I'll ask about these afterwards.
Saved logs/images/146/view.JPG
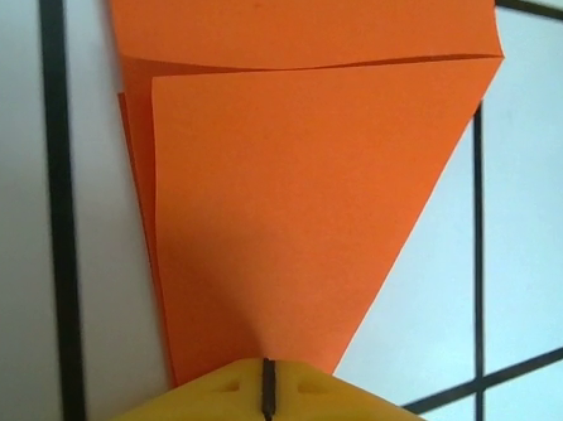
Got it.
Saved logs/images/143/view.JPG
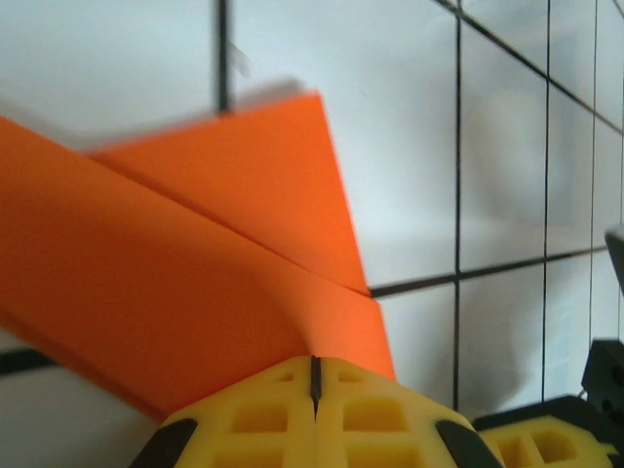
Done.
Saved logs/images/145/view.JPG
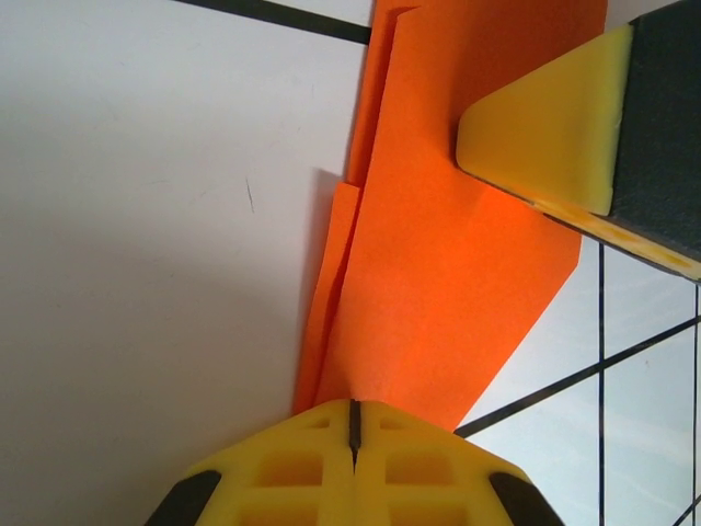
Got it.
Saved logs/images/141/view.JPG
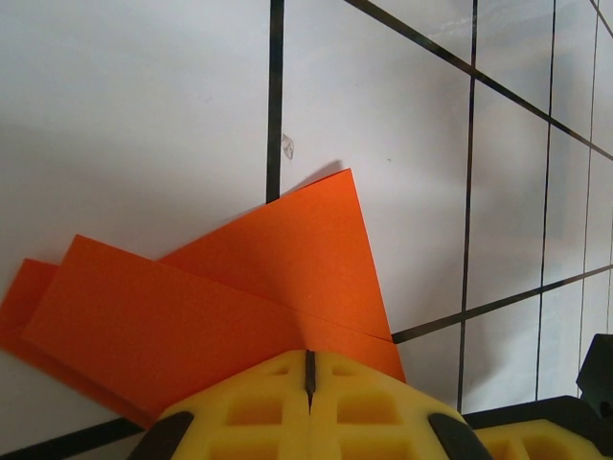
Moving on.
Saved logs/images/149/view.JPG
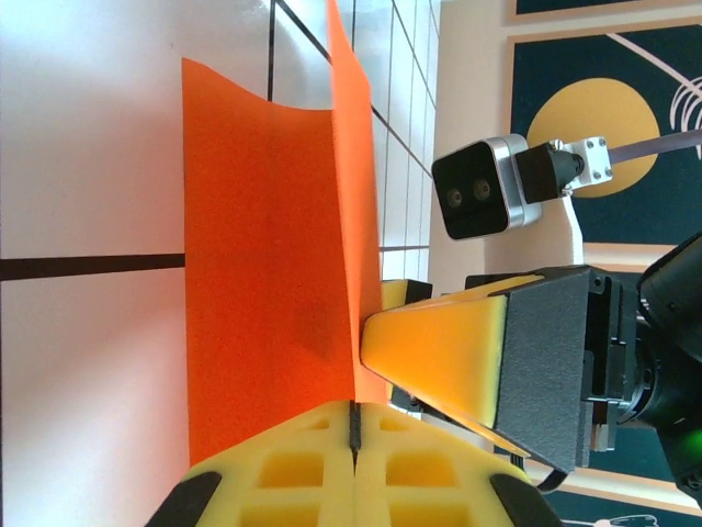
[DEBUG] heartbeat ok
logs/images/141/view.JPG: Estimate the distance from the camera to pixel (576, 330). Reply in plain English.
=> In camera coordinates, pixel (576, 330) has a depth of 28.1cm.
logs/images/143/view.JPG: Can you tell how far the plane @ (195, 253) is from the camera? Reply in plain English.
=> The plane @ (195, 253) is at a depth of 7.3cm.
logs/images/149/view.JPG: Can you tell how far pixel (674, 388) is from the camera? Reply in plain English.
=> From where the picture was taken, pixel (674, 388) is about 18.7cm away.
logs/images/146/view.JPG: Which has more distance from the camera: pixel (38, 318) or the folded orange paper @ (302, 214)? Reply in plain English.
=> Comparing pixel (38, 318) and the folded orange paper @ (302, 214), the more distant object is the folded orange paper @ (302, 214).
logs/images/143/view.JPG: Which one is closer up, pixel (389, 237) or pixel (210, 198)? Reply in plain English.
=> When pixel (389, 237) and pixel (210, 198) are compared by distance to the camera, the closer is pixel (210, 198).
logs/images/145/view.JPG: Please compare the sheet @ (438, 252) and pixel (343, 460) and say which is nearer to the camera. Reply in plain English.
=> In the depth comparison of the sheet @ (438, 252) and pixel (343, 460), the closer one is pixel (343, 460).
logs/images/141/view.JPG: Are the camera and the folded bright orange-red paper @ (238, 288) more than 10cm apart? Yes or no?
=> No.
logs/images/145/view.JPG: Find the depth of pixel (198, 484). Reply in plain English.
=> The estimated depth of pixel (198, 484) from the camera is 6.1cm.
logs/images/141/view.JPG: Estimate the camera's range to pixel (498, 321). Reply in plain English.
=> As far as I can tell, pixel (498, 321) is 18.2cm from the camera.
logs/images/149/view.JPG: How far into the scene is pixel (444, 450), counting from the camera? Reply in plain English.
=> Pixel (444, 450) sits 7.1cm from the camera.
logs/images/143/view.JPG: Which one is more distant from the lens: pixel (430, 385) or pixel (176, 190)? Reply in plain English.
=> Comparing how far pixel (430, 385) and pixel (176, 190) are from the camera, the farther is pixel (430, 385).
